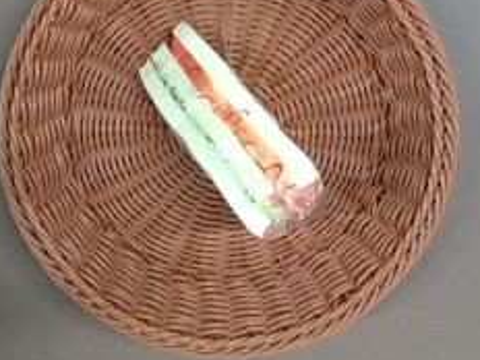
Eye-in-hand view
(1) Which would use up less space in a suitcase: the triangular white-bread sandwich or the round reddish-brown wicker basket at (94, 230)? Format: JSON
Solution: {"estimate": "the triangular white-bread sandwich"}
(2) If I'm setting the round reddish-brown wicker basket at (94, 230) down, will it need less room than the triangular white-bread sandwich? Format: JSON
Solution: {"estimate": "no"}
(3) Is the part of the round reddish-brown wicker basket at (94, 230) lost if only the left half of the frame is kept? Format: JSON
Solution: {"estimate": "no"}
